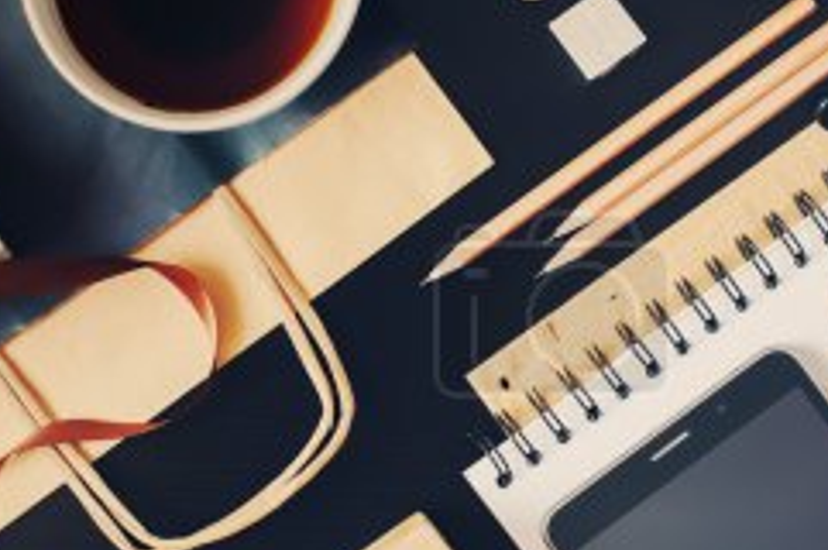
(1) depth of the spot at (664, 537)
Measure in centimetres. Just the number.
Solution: 69.0
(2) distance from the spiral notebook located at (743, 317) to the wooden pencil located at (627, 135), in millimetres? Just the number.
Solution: 84
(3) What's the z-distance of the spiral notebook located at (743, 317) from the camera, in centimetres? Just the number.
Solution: 69.5
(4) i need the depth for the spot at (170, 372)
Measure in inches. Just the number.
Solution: 26.7
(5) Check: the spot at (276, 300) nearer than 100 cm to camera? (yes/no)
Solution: Yes.
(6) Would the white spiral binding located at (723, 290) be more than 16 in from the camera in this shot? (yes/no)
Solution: Yes.
